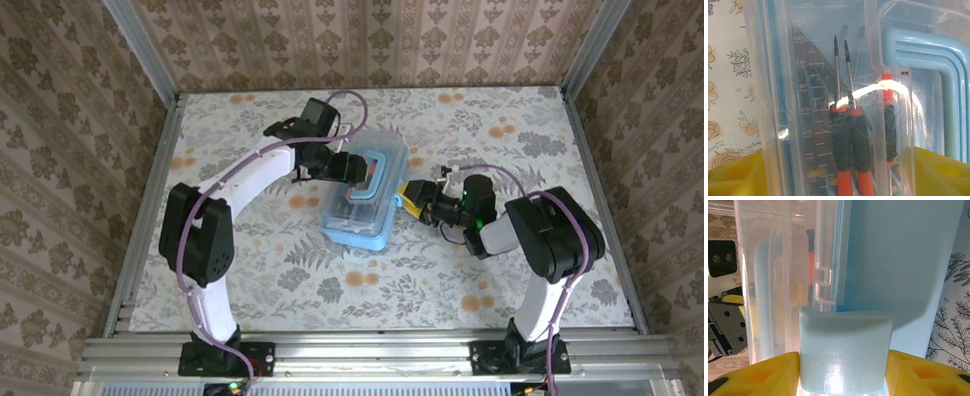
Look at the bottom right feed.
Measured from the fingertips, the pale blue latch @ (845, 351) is 1.5 cm away.
